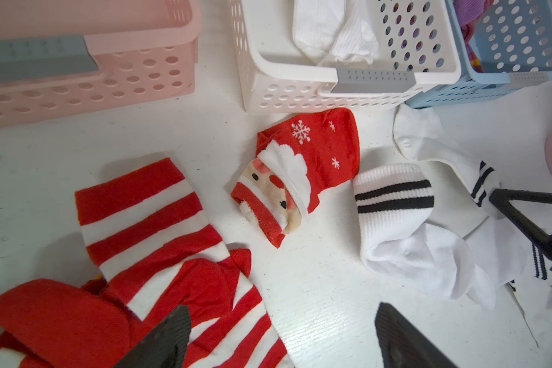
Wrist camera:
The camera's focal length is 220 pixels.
<question>Is the fingertip distance to the pink basket at pixel (128, 84) shorter than 34 cm? Return a boolean.</question>
<answer>True</answer>
